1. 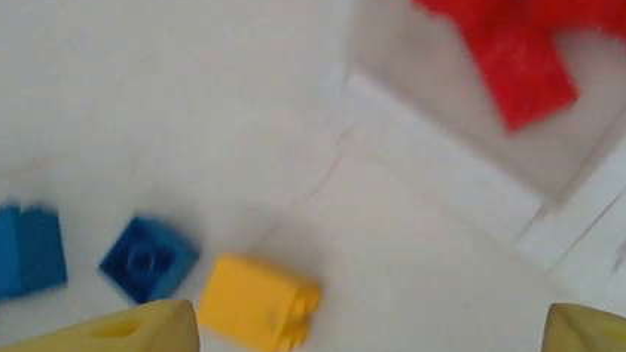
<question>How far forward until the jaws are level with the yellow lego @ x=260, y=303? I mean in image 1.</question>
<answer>0.110 meters</answer>
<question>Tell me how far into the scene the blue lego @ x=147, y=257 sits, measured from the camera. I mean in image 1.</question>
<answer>0.268 meters</answer>
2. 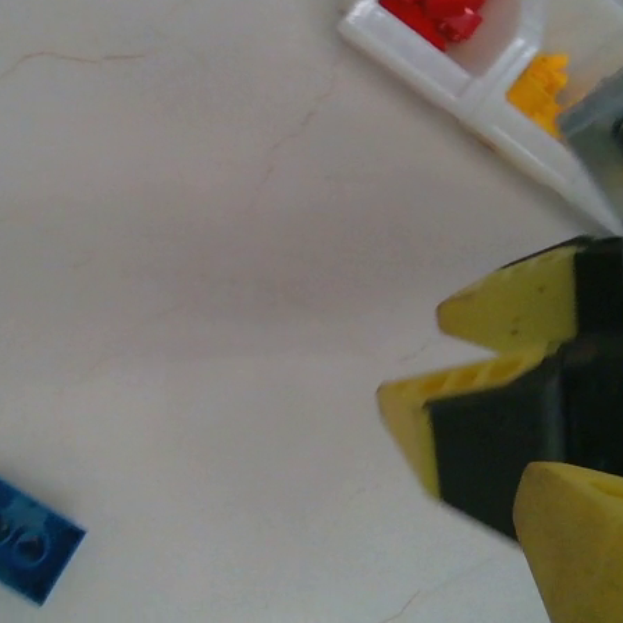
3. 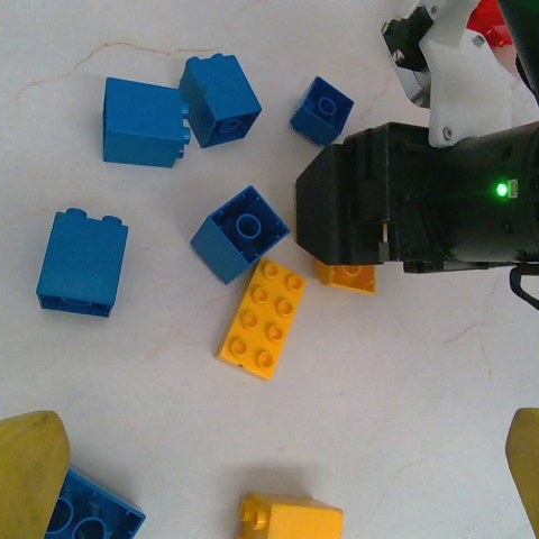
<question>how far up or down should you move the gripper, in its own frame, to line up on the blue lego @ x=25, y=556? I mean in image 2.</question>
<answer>0.117 meters down</answer>
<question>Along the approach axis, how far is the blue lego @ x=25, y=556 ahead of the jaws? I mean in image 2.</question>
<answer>0.078 meters</answer>
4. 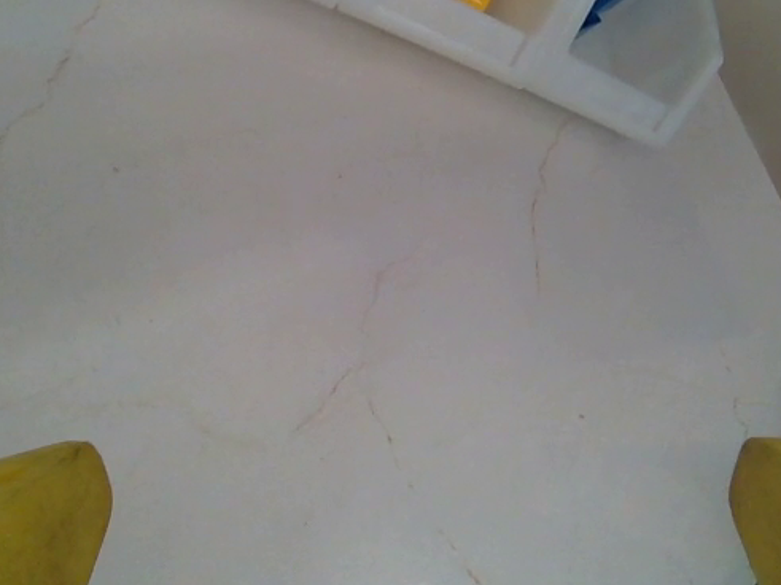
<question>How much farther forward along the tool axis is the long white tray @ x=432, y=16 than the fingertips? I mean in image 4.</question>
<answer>0.272 meters</answer>
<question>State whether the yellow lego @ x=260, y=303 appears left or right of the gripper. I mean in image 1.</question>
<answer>left</answer>
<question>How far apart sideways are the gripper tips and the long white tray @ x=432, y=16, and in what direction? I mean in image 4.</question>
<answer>0.009 meters right</answer>
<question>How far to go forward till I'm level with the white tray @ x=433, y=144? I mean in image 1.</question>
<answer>0.129 meters</answer>
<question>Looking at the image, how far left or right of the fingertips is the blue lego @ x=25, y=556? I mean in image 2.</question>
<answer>0.084 meters left</answer>
